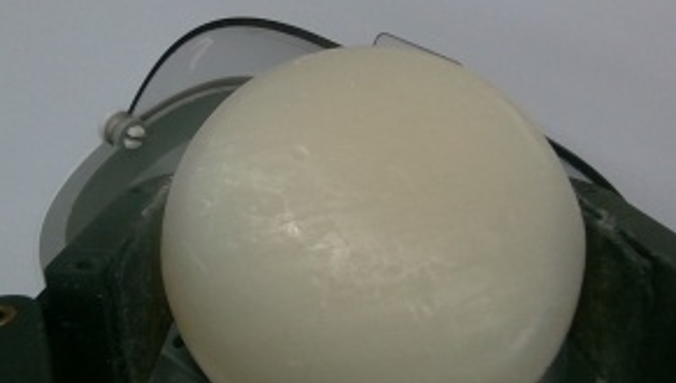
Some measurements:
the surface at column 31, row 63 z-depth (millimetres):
206
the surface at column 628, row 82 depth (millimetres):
172
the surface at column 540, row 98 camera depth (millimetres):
173
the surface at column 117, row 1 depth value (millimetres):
216
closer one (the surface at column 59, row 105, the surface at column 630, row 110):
surface at column 630, row 110
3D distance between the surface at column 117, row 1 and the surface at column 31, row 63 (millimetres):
45
